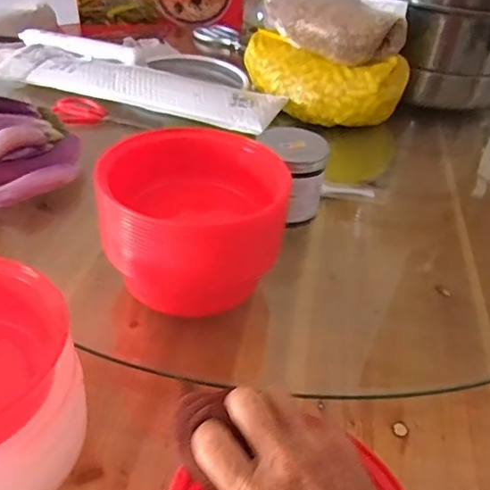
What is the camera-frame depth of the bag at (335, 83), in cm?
81.8
